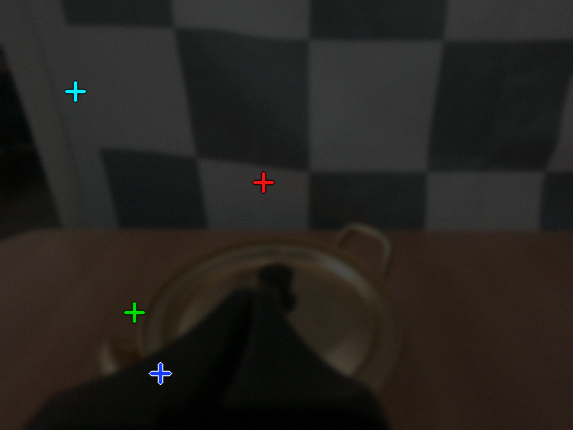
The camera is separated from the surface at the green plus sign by 32.9 cm.
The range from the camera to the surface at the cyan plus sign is 46.7 cm.
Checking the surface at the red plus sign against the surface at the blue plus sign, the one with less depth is the surface at the blue plus sign.
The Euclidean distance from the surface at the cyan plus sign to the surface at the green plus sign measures 32.7 cm.
